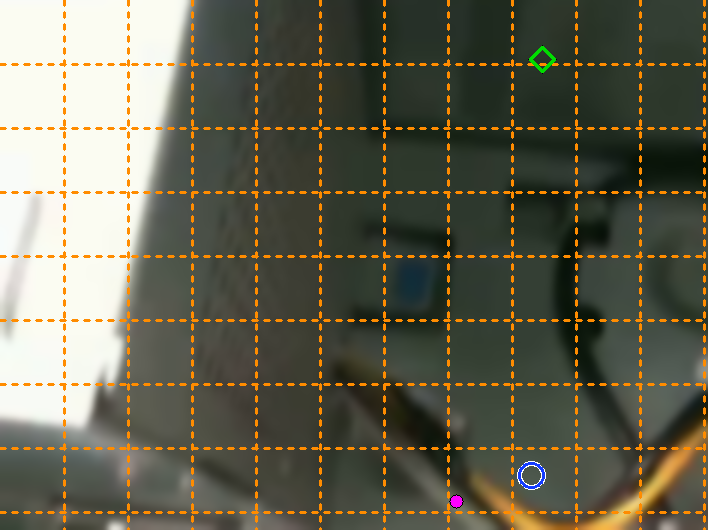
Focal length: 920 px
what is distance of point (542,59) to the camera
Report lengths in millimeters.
187

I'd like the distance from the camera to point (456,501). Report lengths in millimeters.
182

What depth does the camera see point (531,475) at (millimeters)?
204

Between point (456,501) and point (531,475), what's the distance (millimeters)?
30

